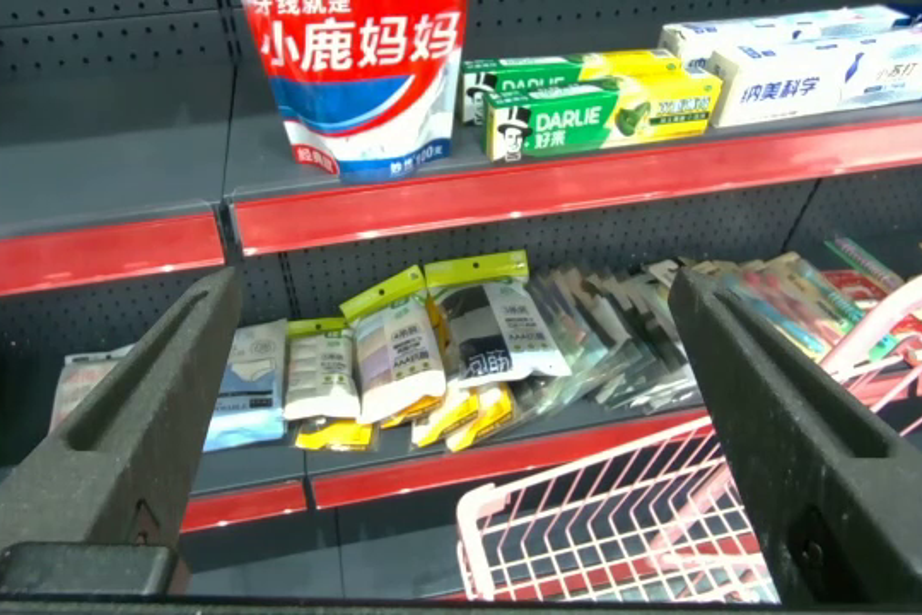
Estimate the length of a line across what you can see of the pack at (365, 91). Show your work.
Real size ≈ 13.1 cm
Edge pixels: (272, 91), (456, 91)
Size in the image = 456 - 272 = 184 px
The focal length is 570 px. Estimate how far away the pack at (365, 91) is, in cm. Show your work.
Depth = focal length × real size / size in the image = 570 × 13.1 / 184 = 40.6 cm
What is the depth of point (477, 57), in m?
0.668
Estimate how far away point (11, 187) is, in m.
0.448
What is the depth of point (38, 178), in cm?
45.6
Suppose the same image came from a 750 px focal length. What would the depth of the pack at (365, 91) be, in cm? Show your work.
Depth = focal length × real size / size in the image = 750 × 13.1 / 184 = 53.4 cm
